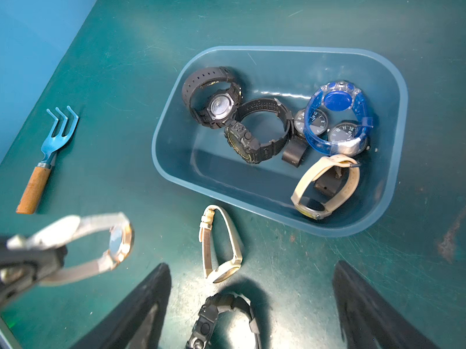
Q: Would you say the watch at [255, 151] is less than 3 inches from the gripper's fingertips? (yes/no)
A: no
